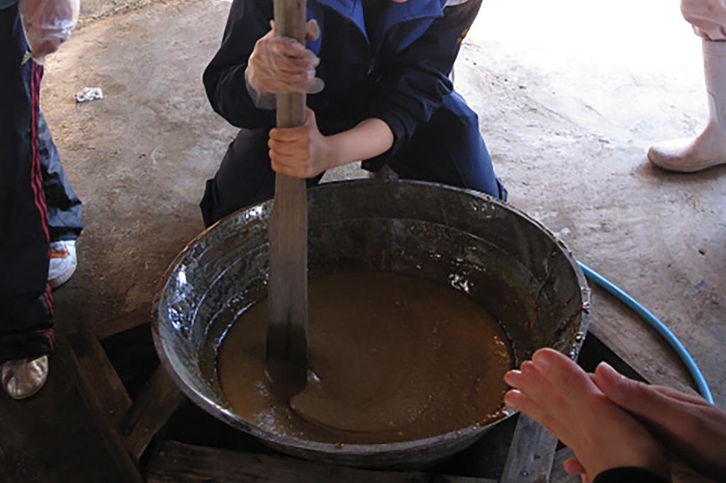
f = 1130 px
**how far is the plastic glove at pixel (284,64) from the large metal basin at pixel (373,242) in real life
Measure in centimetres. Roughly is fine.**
about 57 cm

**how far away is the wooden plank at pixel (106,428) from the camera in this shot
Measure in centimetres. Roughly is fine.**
about 198 cm

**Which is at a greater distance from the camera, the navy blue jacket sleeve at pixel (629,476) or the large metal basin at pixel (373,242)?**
the large metal basin

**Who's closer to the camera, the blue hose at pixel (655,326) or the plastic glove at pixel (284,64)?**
the plastic glove

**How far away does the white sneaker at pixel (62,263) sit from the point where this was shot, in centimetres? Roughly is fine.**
about 236 cm

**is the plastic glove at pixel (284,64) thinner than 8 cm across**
nope

